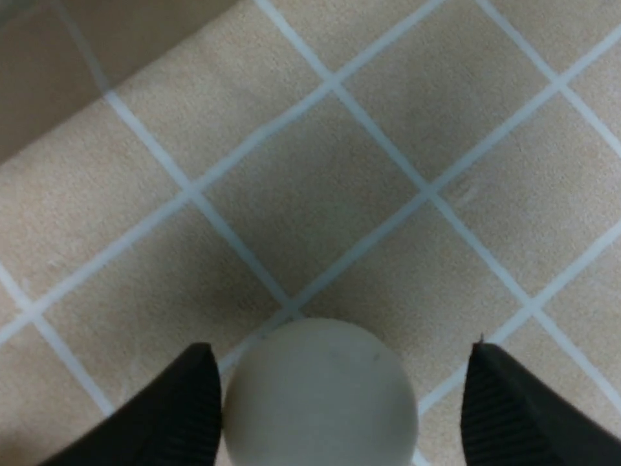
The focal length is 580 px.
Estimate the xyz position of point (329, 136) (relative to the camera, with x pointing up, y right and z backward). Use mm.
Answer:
(25, 5, -154)

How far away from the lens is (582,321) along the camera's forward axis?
146 millimetres

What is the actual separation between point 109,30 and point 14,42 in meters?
0.023

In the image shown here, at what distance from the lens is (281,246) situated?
0.148m

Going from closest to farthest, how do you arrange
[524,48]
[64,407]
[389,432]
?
[389,432]
[64,407]
[524,48]

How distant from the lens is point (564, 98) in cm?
15.8

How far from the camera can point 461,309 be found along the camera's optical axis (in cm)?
14.6

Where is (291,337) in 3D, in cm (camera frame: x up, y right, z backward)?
(-2.1, -0.4, -11.5)

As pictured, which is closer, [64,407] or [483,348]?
[483,348]

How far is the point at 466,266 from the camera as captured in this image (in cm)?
14.8

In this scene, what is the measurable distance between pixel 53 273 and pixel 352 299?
73mm

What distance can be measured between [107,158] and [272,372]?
0.249ft

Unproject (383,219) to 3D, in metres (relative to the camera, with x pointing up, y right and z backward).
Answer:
(0.003, 0.019, -0.150)

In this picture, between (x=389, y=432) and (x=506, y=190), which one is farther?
(x=506, y=190)

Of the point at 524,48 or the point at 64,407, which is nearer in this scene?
the point at 64,407

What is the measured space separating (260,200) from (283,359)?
5.2 cm

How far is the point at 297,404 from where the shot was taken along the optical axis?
0.106 m

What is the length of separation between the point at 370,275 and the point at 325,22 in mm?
71

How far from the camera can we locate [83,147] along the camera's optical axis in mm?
152

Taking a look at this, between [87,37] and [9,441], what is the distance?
0.099m

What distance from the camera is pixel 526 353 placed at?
14.4 cm

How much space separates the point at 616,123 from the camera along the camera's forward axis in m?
0.157

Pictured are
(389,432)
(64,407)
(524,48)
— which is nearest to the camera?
(389,432)
